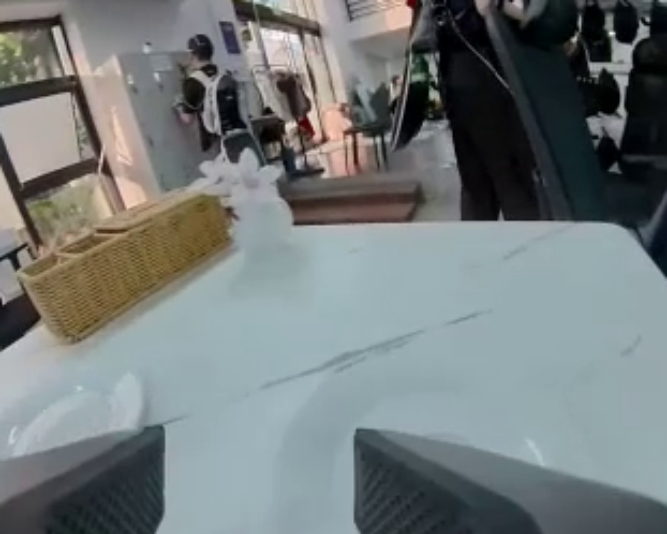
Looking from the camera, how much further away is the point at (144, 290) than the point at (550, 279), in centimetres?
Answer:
9.4 cm
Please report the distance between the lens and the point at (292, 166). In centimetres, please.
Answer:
419.9 cm
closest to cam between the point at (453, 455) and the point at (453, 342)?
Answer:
the point at (453, 455)
